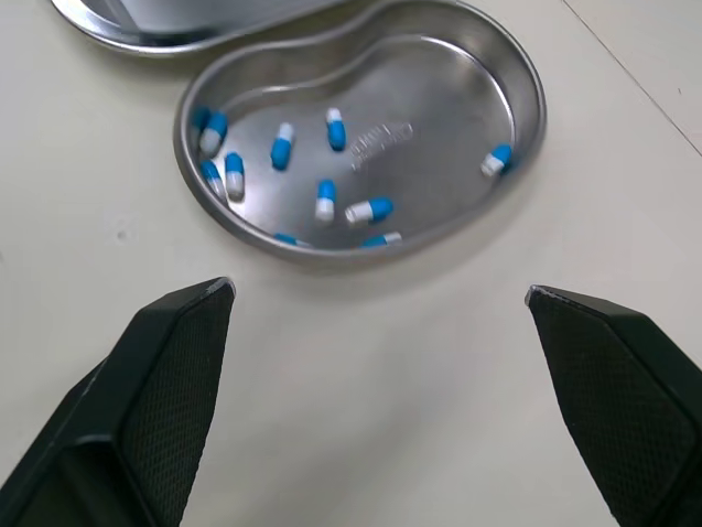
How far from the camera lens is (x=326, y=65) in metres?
0.210

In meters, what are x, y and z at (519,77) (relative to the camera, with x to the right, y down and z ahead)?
(0.088, -0.097, 0.223)

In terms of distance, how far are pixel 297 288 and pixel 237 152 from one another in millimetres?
69

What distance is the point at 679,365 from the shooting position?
63mm

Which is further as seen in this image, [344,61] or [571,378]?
[344,61]

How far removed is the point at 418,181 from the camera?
8.21 inches

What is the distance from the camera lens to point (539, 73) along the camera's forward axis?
253 mm

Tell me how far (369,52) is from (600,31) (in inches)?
6.67

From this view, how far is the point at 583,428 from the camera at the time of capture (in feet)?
0.261

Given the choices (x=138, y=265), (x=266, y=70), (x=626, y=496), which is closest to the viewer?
(x=626, y=496)

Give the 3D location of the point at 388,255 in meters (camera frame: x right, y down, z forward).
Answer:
(0.015, -0.003, 0.168)

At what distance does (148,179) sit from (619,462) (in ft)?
0.617

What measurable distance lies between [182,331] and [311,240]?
0.380 ft

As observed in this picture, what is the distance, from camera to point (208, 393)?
3.25 inches

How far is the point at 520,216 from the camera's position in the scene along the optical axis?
210 millimetres

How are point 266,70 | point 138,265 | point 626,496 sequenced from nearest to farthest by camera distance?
point 626,496
point 138,265
point 266,70

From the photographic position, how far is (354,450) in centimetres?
15.0

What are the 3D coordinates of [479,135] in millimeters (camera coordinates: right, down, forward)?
(68, -67, 226)

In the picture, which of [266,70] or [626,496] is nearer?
[626,496]

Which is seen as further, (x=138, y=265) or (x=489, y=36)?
(x=489, y=36)

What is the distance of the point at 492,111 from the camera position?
0.763 feet

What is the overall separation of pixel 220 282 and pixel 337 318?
85 mm
